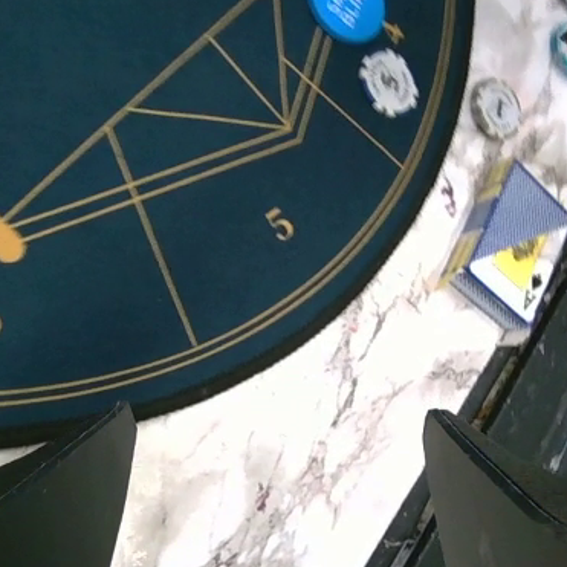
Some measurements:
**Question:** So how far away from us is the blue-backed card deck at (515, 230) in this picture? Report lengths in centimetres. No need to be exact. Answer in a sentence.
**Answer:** Its depth is about 38 cm.

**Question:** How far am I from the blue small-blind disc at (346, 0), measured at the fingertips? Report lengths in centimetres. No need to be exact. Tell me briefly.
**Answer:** 29 cm, roughly.

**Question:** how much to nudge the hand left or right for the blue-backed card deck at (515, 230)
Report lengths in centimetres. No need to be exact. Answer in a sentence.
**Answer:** I'd say 14 cm right.

